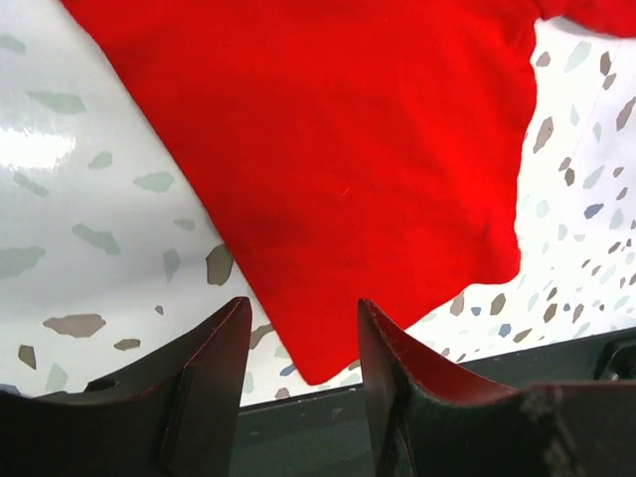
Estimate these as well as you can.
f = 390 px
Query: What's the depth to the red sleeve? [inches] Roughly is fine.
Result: 8
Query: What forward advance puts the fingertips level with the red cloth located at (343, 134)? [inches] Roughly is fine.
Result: 3
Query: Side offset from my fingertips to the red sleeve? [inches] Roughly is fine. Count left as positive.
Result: -6
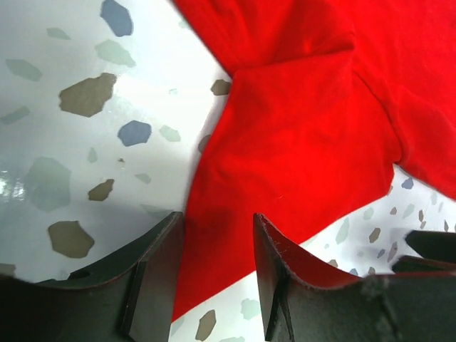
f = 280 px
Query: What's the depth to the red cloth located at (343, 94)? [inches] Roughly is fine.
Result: 7
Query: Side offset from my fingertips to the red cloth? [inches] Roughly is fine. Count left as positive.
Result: -3
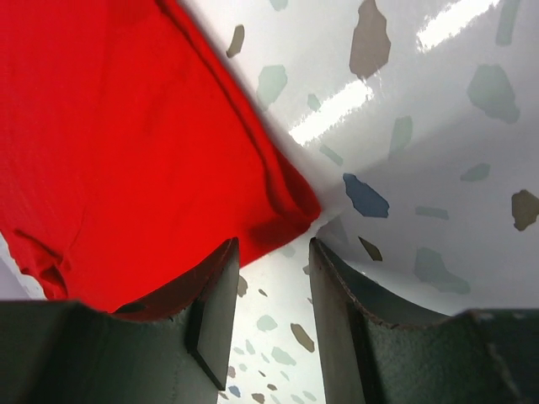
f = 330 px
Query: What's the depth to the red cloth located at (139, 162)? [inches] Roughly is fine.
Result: 8
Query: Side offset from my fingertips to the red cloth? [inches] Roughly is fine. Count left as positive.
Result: 3
